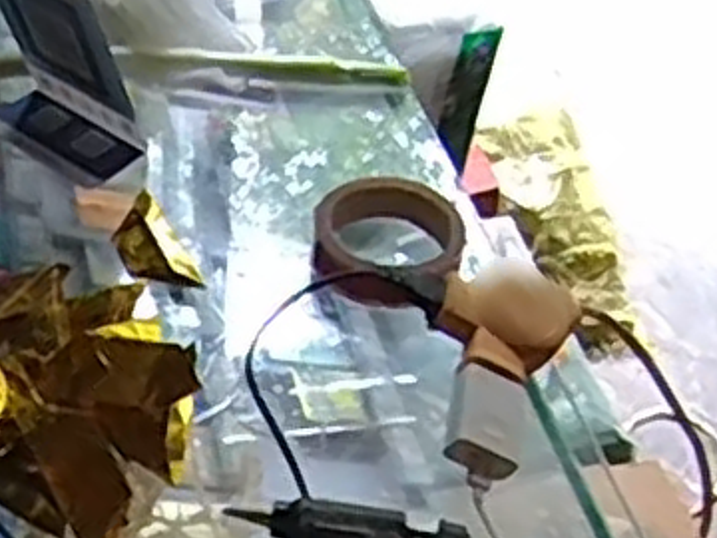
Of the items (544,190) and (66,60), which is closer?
(66,60)

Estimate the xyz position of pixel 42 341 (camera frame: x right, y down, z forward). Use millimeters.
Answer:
(-179, 41, 681)

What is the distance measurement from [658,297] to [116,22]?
1.198m

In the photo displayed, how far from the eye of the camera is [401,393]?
0.950 m

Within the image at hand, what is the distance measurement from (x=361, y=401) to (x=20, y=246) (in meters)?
0.287

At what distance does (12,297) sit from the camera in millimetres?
722

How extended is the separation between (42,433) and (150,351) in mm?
73

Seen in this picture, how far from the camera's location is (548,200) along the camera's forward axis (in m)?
1.784

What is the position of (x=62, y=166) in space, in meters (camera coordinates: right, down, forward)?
(-0.209, -0.072, 0.842)

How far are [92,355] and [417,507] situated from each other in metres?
0.346

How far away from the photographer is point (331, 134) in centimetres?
96.1

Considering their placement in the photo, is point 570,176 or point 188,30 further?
point 570,176

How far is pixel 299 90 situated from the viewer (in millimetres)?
928

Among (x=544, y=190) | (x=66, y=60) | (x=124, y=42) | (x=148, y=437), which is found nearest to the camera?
(x=148, y=437)

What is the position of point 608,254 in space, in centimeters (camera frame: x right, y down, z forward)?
(36.6, -2.3, 180.6)

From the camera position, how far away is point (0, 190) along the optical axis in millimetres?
936

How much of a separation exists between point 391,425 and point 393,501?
5.9 centimetres

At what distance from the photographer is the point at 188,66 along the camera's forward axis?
35.59 inches

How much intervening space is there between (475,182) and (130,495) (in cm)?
66.0

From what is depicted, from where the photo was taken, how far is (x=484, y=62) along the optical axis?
104.5cm

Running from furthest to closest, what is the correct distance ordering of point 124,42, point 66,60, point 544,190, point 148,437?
1. point 544,190
2. point 124,42
3. point 66,60
4. point 148,437

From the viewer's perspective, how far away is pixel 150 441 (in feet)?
2.135

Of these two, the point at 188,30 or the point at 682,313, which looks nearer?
the point at 188,30
